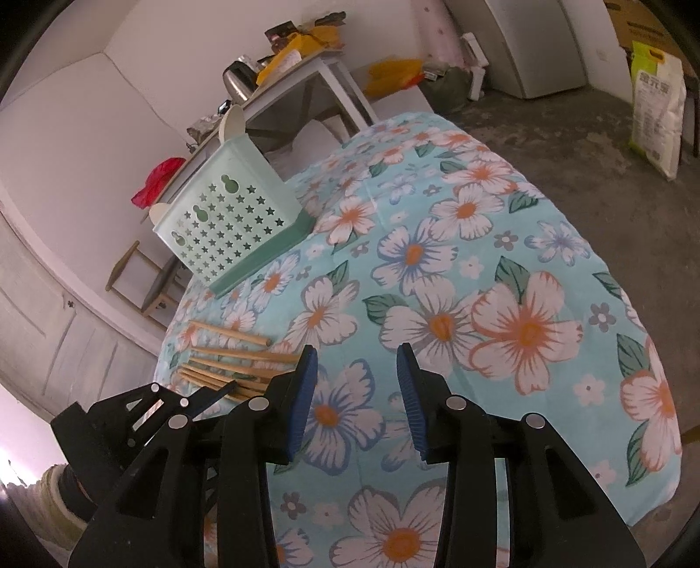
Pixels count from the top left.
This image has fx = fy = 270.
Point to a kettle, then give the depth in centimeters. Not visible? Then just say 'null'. <238, 78>, 73.3 cm
